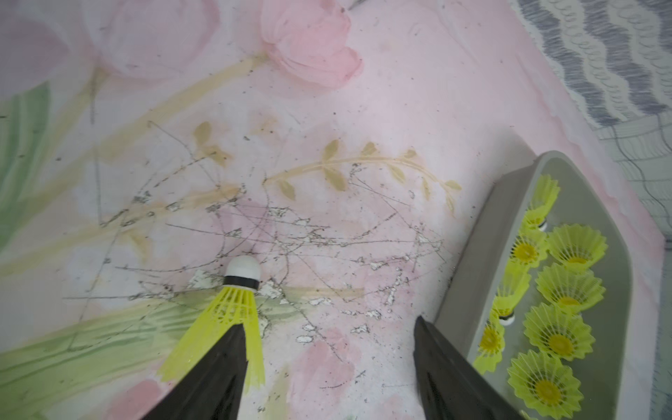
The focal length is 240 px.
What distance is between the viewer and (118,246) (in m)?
0.166

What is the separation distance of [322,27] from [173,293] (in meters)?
0.271

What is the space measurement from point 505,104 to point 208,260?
447 mm

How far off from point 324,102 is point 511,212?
0.229m

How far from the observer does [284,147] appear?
220mm

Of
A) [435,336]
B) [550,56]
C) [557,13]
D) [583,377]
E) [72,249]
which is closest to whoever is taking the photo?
[435,336]

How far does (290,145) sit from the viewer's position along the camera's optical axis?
22.2cm

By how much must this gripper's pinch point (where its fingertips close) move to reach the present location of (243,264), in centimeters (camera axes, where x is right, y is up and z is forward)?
(-6.6, 0.9, 8.1)

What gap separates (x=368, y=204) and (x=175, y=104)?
0.190m

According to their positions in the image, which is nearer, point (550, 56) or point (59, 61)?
point (59, 61)

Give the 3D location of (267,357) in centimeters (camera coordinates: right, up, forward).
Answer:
(-5.3, -11.9, 19.6)

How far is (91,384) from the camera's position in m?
0.153

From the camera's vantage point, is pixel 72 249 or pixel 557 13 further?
pixel 557 13

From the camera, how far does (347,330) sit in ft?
0.741

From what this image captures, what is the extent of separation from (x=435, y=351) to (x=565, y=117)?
565 millimetres

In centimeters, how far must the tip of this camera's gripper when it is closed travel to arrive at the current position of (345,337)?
14.7

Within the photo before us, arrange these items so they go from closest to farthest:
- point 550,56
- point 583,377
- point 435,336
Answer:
point 435,336, point 583,377, point 550,56

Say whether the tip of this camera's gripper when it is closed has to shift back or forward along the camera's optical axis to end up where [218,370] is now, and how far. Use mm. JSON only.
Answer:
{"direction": "back", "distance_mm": 21}

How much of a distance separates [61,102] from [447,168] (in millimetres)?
362

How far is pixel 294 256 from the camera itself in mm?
213

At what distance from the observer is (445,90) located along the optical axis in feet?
1.029

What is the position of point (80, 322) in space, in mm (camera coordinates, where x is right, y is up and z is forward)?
(-164, -73, 154)

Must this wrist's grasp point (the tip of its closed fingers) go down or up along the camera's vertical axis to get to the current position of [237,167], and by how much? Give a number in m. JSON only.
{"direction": "up", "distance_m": 0.080}

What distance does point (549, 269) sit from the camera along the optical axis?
1.130 ft

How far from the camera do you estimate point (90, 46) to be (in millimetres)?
171

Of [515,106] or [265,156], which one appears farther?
[515,106]

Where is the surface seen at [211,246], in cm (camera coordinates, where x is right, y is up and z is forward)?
(-9.5, -3.2, 18.8)
